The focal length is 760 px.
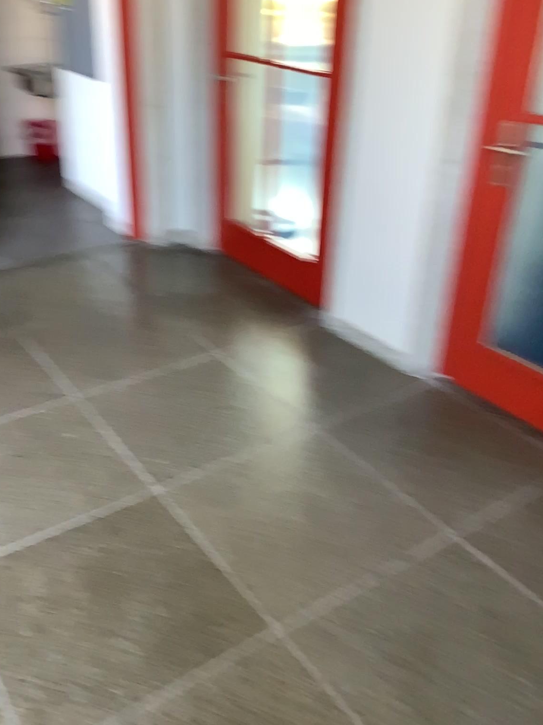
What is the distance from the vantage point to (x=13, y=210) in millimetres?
4736

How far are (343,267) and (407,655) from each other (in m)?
1.93

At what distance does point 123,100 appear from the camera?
4.16 metres

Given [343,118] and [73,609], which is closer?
[73,609]

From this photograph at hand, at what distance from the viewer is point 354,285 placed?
11.4 feet

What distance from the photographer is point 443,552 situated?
2301 millimetres

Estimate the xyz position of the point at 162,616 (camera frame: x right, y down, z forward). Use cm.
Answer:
(-29, 68, 204)

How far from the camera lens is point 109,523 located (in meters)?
2.35

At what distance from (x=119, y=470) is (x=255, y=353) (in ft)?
3.18

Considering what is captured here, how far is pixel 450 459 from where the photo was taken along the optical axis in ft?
8.88

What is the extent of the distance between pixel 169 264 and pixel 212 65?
3.67 feet

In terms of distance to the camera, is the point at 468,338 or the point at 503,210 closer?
the point at 503,210

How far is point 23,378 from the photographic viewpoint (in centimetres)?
309

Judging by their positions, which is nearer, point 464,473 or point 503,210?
point 464,473

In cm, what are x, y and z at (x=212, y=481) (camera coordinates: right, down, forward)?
(-20, 40, 256)

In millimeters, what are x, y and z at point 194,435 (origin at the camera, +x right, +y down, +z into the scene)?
(-284, 266, 2791)

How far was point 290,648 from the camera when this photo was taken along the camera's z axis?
1967 mm

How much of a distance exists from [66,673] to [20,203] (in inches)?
143

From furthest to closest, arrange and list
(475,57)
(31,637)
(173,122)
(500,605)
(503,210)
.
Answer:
1. (173,122)
2. (503,210)
3. (475,57)
4. (500,605)
5. (31,637)

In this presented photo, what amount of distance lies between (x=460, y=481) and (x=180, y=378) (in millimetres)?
1204

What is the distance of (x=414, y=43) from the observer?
2.72m

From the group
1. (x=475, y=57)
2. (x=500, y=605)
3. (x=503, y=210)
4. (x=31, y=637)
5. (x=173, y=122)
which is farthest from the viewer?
(x=173, y=122)

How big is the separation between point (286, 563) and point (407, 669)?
0.46 m
